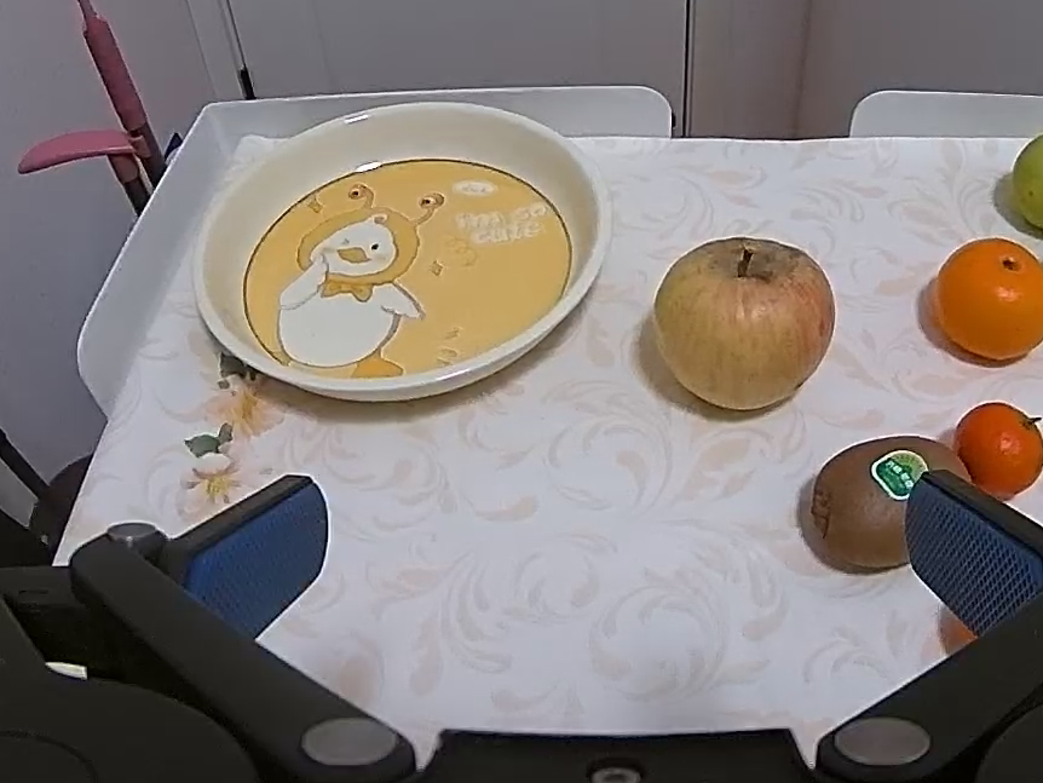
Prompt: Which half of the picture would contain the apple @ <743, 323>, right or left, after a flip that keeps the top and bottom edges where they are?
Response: Left.

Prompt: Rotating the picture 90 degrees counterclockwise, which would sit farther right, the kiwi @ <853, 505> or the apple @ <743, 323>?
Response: The kiwi.

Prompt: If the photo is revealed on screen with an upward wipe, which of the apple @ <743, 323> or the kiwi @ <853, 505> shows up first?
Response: The kiwi.

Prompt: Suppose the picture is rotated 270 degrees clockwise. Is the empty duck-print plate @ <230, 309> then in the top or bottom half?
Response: Bottom.

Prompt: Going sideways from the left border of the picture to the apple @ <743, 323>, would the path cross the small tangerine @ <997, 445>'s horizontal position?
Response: No.

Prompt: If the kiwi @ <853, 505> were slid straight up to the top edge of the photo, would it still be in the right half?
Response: Yes.

